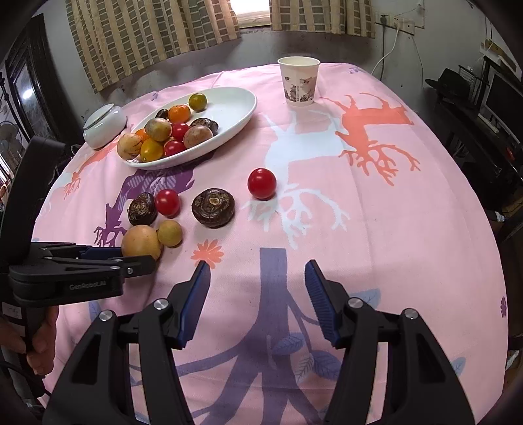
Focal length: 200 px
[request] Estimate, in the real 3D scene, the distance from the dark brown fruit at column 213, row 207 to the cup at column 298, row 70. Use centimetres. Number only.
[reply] 25.3
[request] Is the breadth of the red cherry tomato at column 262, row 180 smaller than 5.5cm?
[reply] Yep
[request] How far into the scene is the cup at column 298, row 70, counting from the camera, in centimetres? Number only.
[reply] 25.5
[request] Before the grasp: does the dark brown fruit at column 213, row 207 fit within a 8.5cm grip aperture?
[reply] Yep
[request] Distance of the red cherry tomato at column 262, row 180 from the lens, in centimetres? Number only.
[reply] 19.8
